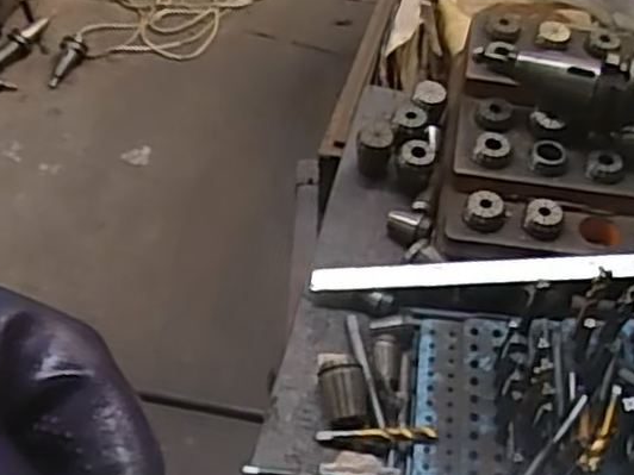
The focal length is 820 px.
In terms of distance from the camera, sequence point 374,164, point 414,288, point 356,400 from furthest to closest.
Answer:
point 374,164 → point 414,288 → point 356,400

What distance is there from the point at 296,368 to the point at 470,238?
16.2 centimetres

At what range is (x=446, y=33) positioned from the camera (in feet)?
3.809

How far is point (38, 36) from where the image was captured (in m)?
1.899

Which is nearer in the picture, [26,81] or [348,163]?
[348,163]

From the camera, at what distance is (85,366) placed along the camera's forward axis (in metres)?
0.269

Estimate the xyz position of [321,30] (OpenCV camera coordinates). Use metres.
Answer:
(0.012, -0.505, 1.973)

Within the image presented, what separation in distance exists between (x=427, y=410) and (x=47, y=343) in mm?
330

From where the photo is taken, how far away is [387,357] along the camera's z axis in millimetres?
568

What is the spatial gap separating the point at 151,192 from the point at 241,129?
230 millimetres

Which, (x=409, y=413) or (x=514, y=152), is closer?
(x=409, y=413)

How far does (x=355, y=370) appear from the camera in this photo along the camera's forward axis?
545 millimetres

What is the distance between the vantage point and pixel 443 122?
70.2cm

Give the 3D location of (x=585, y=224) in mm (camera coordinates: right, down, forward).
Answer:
(209, -10, 619)

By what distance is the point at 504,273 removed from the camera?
58.3cm

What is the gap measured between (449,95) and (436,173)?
0.069 metres

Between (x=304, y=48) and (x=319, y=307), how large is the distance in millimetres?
1440

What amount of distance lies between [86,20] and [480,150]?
1601 millimetres

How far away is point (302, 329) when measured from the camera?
1.963ft

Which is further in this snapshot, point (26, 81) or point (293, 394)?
point (26, 81)

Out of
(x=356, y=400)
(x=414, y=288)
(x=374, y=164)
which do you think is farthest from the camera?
(x=374, y=164)

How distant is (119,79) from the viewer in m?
1.898

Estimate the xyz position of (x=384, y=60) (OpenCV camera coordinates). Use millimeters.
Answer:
(84, -221, 1000)
